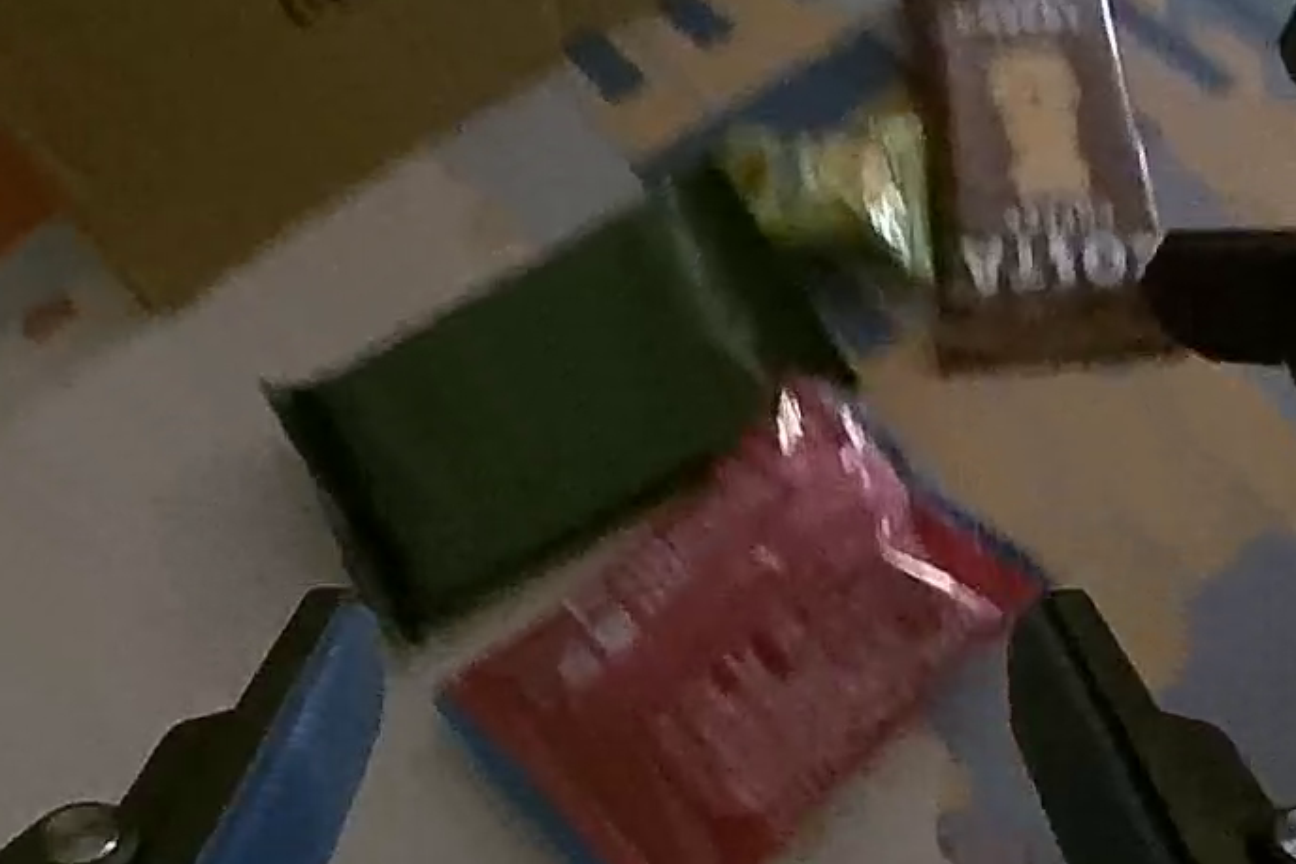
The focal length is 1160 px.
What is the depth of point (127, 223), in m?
0.195
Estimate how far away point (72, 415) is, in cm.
21.1
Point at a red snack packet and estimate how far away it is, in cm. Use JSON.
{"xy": [777, 625], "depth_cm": 16.1}
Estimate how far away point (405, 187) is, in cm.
23.2
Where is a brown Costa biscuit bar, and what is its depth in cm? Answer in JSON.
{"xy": [1038, 166], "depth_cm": 20.9}
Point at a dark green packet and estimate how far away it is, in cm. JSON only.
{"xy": [524, 422], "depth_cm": 18.6}
